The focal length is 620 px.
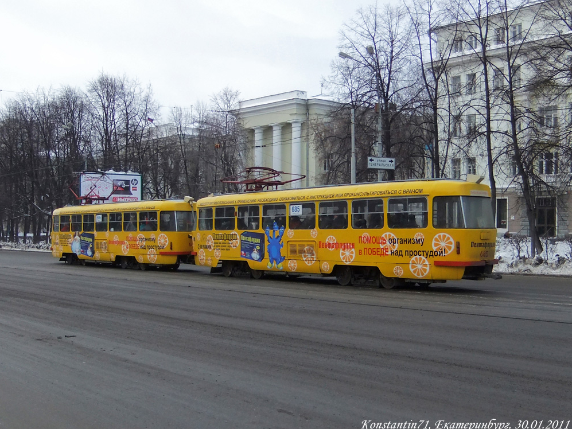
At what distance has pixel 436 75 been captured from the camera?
28524 mm

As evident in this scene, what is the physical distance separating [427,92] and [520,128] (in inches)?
195

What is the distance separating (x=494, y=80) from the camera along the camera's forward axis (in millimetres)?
31351

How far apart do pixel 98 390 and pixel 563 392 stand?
463 cm

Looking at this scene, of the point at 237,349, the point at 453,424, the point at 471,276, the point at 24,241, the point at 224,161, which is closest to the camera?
the point at 453,424

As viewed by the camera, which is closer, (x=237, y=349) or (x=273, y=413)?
(x=273, y=413)

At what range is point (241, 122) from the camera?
6058 centimetres

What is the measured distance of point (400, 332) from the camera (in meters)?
9.39

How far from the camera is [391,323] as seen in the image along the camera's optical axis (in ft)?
33.7

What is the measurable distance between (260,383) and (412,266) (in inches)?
396

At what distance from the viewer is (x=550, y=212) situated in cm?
4840

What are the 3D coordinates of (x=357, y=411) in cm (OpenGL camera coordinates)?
(63, -176, -552)

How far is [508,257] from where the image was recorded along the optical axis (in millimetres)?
25883

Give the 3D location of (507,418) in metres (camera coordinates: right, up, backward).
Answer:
(1.88, -1.74, -5.26)

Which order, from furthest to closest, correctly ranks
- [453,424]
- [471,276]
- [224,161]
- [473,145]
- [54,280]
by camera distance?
1. [224,161]
2. [473,145]
3. [54,280]
4. [471,276]
5. [453,424]

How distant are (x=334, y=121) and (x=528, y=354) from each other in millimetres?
28744

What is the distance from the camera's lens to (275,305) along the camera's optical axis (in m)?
13.0

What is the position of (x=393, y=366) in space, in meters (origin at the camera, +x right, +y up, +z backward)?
(1.24, -1.76, -7.18)

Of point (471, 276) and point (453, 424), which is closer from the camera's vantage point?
point (453, 424)

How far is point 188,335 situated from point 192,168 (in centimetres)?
4563

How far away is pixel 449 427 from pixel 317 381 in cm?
180

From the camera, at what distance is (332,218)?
18077mm
